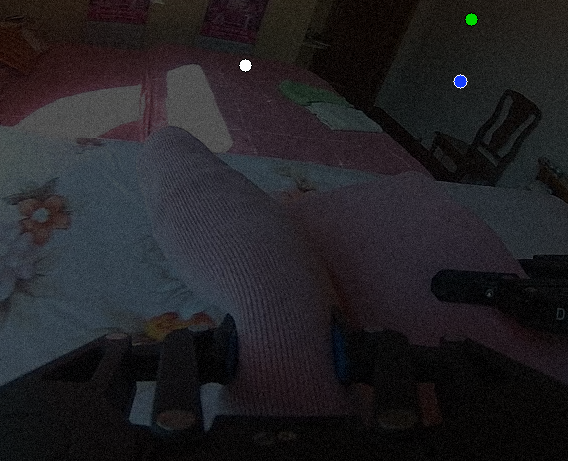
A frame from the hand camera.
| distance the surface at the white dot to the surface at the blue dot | 1.97 meters |
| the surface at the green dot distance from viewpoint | 2.50 meters |
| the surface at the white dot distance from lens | 1.75 meters |
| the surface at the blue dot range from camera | 2.72 meters |
